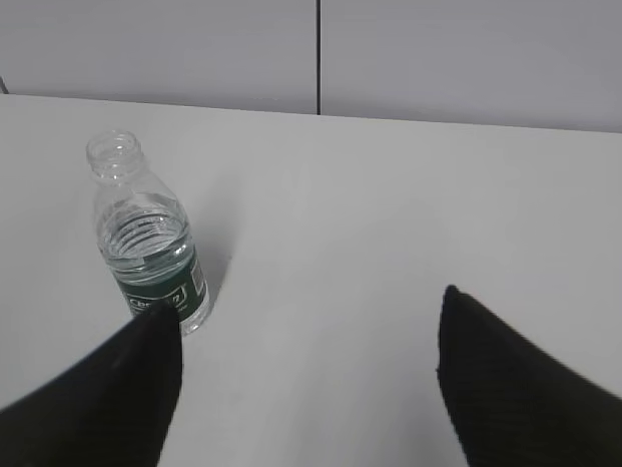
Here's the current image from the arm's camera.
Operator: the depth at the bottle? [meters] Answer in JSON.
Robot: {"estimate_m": 0.319}
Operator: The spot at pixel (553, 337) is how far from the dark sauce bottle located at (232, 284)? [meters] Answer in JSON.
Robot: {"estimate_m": null}
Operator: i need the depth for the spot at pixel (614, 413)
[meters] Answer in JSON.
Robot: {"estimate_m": 0.070}
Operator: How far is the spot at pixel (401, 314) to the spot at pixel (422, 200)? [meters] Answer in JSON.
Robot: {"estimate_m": 0.136}
